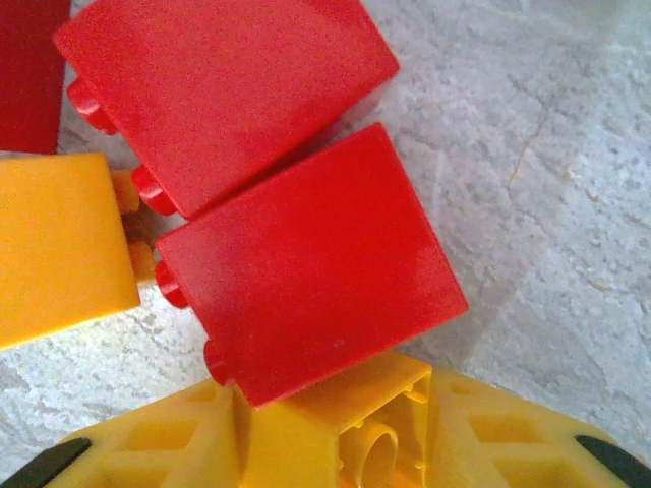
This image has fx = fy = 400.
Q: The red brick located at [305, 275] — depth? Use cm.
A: about 6.0 cm
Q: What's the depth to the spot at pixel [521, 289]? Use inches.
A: about 3.6 in
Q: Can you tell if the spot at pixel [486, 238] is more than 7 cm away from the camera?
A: yes
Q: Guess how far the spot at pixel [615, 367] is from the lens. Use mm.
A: about 94 mm
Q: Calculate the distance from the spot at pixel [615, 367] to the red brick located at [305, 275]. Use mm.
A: about 84 mm
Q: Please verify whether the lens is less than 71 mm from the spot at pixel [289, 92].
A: yes
